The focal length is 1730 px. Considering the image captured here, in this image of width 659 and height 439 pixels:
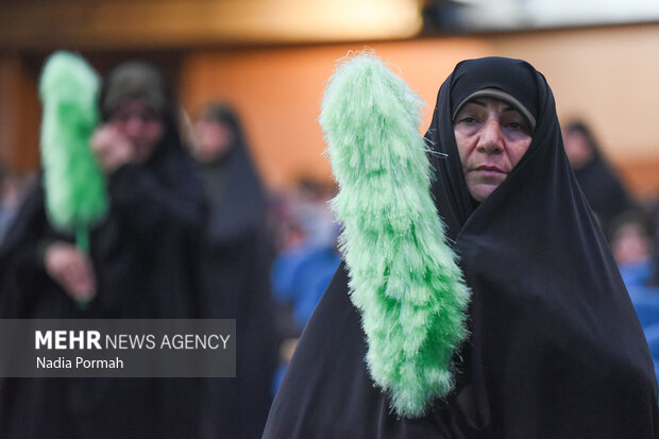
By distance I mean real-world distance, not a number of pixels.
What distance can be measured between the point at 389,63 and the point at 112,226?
300 cm

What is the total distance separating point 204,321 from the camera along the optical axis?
22.4 feet

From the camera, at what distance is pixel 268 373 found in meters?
9.45

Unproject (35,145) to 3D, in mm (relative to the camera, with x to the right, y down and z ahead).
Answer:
(-4801, -1216, 28250)

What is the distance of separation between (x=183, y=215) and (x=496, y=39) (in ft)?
53.6

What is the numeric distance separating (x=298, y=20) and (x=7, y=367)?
1857 cm

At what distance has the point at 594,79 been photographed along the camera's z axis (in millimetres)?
22906

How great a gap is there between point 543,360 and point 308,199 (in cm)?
1628

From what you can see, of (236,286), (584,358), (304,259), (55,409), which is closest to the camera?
(584,358)

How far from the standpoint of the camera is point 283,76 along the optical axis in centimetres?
2542

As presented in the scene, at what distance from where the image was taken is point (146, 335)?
6.34 meters

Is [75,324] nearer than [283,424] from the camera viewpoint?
No

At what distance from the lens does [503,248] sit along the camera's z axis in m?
3.25

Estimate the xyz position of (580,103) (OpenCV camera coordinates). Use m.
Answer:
(3.33, -1.53, 22.89)

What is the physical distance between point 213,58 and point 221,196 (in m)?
15.0

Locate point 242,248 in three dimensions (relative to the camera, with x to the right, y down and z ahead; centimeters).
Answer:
(-50, 16, 988)

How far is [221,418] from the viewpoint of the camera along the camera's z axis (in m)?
8.60

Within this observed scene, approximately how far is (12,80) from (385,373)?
24.0 metres

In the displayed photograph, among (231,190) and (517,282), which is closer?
(517,282)

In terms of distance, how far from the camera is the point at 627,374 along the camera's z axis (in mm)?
3219

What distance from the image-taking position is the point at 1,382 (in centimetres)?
619

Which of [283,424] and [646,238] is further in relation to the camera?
[646,238]

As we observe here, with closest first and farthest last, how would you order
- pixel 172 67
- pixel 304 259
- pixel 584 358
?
pixel 584 358 → pixel 304 259 → pixel 172 67
